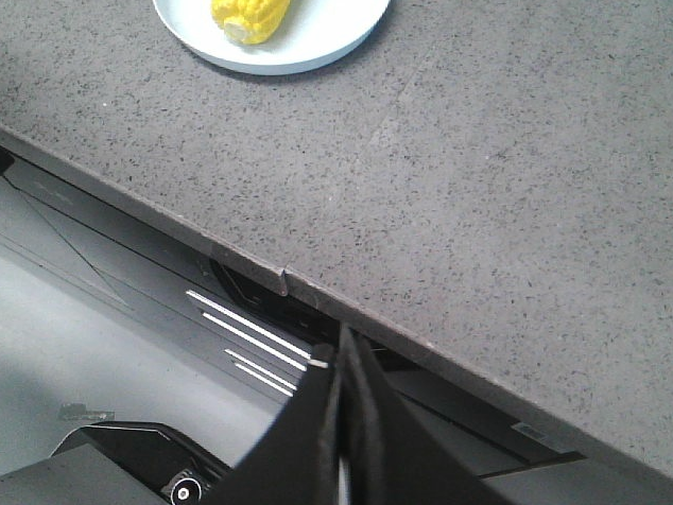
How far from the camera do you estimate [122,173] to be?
34.0 centimetres

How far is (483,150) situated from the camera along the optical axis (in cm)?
35.5

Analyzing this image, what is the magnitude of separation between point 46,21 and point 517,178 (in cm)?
37.0

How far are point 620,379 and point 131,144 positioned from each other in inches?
12.99

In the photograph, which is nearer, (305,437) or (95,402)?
(305,437)

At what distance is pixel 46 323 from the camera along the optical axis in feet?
3.29

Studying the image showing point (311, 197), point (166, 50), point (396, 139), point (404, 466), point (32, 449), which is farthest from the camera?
point (32, 449)

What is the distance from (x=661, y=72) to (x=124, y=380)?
0.94 metres

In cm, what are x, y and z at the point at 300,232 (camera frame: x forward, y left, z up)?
(32.4, 2.2, 1.2)

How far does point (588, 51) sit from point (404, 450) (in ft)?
1.35

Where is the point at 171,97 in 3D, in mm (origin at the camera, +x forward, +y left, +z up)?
(370, 117, 110)

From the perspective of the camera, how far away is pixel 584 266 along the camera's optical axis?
1.044 feet

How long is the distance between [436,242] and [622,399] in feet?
0.43

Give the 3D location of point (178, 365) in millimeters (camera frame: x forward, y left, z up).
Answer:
(986, 295, -211)

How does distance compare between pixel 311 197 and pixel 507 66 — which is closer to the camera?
pixel 311 197

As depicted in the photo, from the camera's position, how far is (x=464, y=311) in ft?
1.00

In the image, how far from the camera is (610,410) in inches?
11.09

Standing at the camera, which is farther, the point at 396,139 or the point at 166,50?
the point at 166,50

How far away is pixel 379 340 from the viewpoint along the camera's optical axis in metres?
0.32

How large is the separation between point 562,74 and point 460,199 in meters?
0.14

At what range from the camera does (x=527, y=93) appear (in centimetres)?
37.8

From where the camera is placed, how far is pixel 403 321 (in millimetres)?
300

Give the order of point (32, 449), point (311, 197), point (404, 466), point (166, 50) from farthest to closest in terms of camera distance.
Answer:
point (32, 449) > point (166, 50) > point (311, 197) > point (404, 466)
